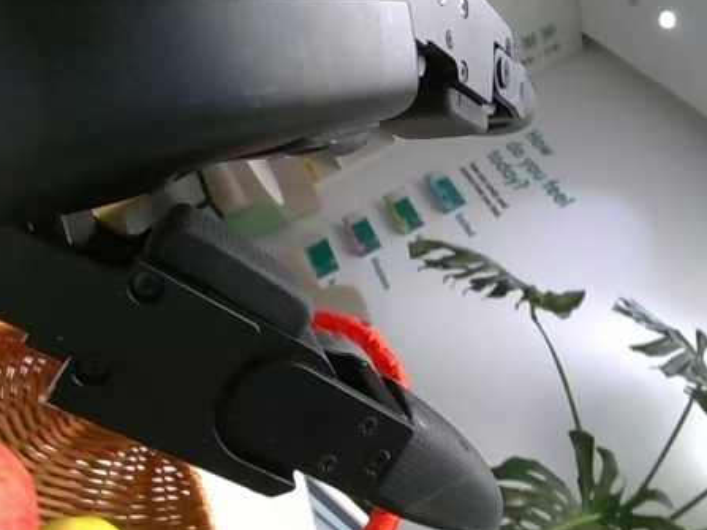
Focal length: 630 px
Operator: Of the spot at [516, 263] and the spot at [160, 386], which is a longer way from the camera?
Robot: The spot at [516, 263].
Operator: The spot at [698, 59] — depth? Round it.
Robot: 3.0 metres.
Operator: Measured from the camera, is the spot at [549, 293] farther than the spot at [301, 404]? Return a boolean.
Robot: True
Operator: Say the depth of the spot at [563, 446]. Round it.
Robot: 2.5 metres.
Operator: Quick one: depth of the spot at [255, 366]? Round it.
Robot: 0.1 metres.
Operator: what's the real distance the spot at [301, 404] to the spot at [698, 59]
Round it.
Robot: 3.5 metres.
